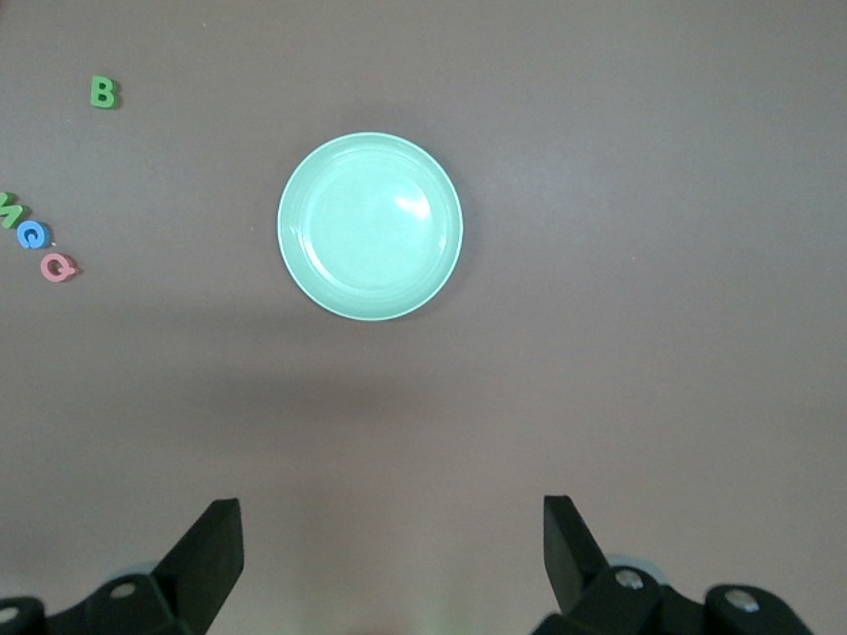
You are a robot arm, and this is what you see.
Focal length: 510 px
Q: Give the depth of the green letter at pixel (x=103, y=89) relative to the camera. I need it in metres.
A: 0.548 metres.
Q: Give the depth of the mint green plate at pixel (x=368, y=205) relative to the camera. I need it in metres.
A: 0.559 metres.
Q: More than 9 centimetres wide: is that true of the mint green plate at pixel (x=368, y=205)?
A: Yes.
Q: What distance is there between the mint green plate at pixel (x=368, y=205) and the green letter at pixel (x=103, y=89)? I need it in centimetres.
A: 31.2 centimetres.
